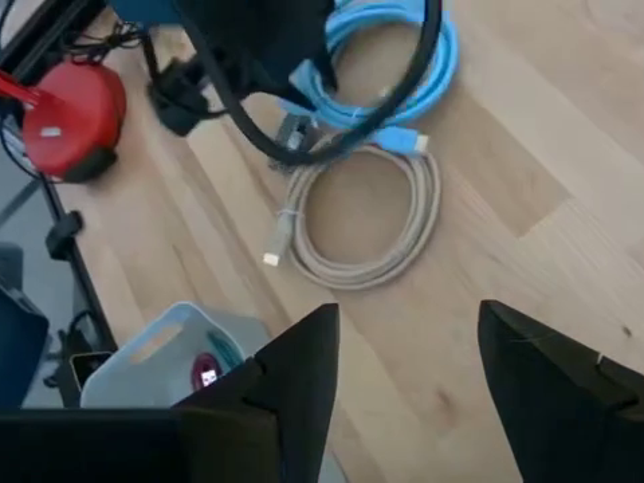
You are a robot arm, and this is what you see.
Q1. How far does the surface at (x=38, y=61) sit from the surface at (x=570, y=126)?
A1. 65.2 centimetres or so.

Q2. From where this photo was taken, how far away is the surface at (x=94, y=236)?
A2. Its depth is about 51.9 centimetres.

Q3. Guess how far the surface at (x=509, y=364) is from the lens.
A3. Around 8.3 centimetres.

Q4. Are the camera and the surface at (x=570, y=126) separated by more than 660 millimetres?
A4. no

